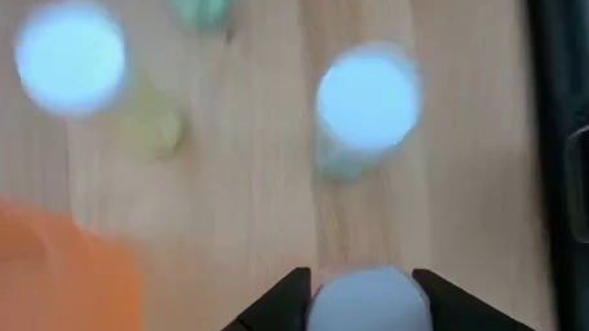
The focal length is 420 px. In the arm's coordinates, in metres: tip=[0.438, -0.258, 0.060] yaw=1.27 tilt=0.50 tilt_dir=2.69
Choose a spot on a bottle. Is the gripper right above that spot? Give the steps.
Bottle: pixel (371, 330)
Spot straight below the gripper: (362, 294)
Gap right in the picture ~ -0.002 m
Gap up in the picture ~ -0.007 m
Picture right, in the arm's axes = (cos(yaw), sin(yaw)) = (cos(1.27), sin(1.27)) = (0.296, 0.955)
Picture up, in the arm's axes = (-sin(yaw), cos(yaw)) = (-0.955, 0.296)
Move = gap right * picture right + gap up * picture up = -0.002 * (0.296, 0.955) + (-0.007) * (-0.955, 0.296) = (0.006, -0.004) m
Goal = tip + move = (0.438, -0.258) + (0.006, -0.004) = (0.444, -0.262) m
Distance to move = sqrt(0.006**2 + (-0.004)**2) = 0.007 m
Lined up (within 0.02 m)? 0.007 < 0.02, so yes
